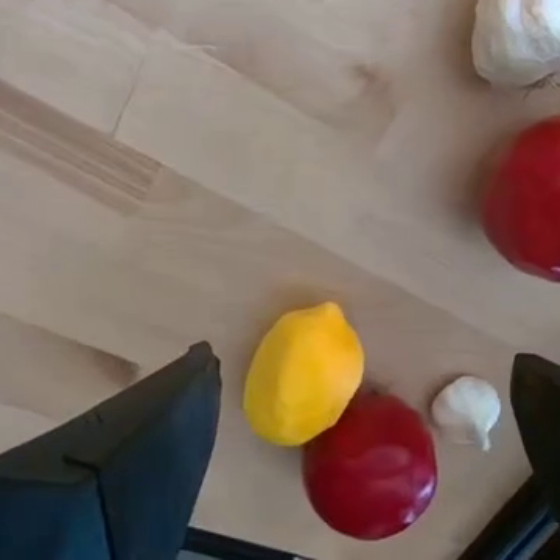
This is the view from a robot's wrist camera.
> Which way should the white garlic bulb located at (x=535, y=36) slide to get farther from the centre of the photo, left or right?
Right
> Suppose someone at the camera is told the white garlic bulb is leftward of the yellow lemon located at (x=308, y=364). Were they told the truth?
No
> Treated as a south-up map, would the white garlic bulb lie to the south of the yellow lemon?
Yes
